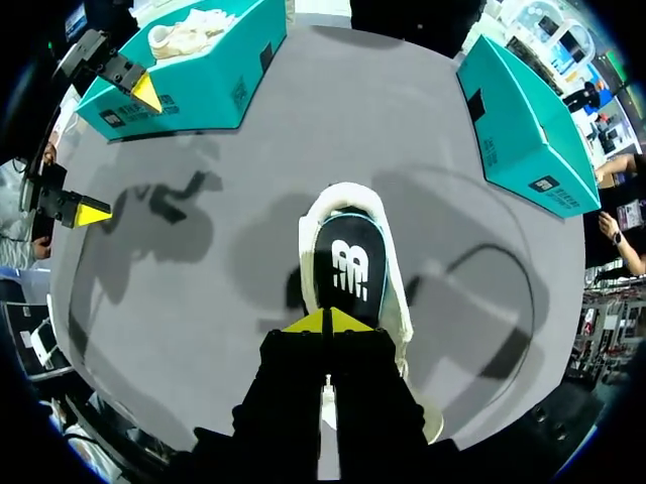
Question: Could you tell me how far apart pixel 233,341 and pixel 359,88 really are?
Answer: 16.3 in

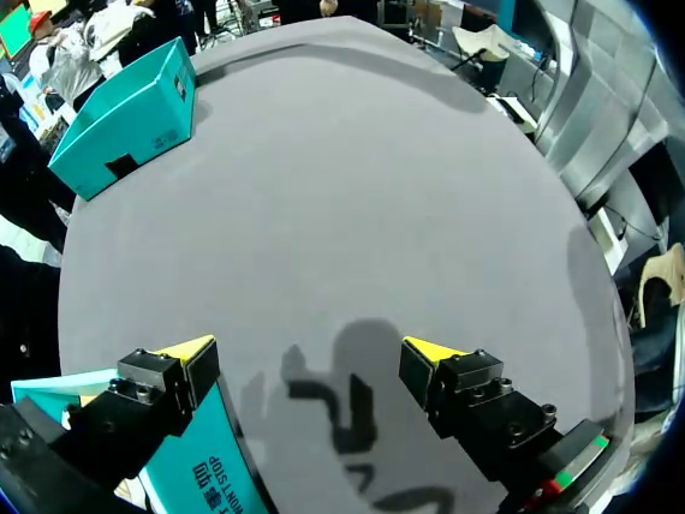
Question: Could you tell me how far apart pixel 400,274 and pixel 379,64 really are?
Answer: 19.7 in

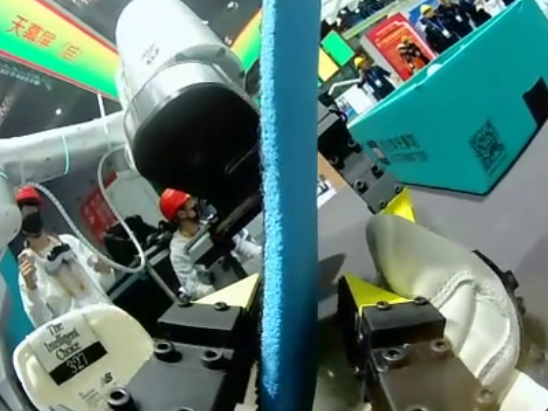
Question: Could you tell me how far apart pixel 70,199 and pixel 467,139 really are?
Answer: 241.3 in

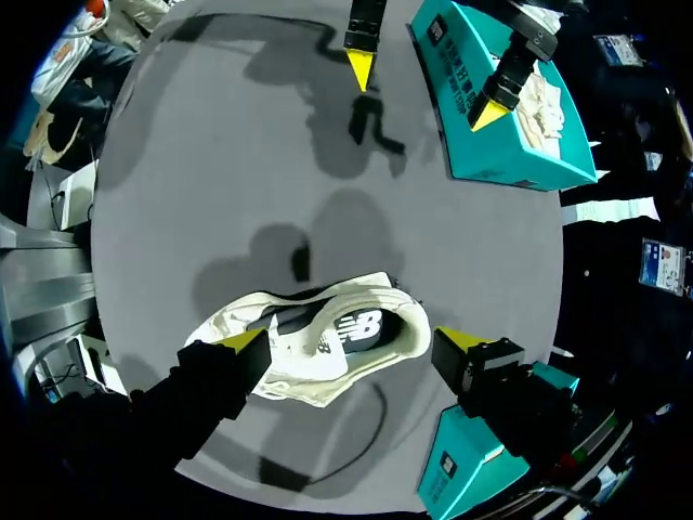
Question: Could you tell me how far apart pixel 212,120 and pixel 292,161 really are?
Answer: 5.8 in

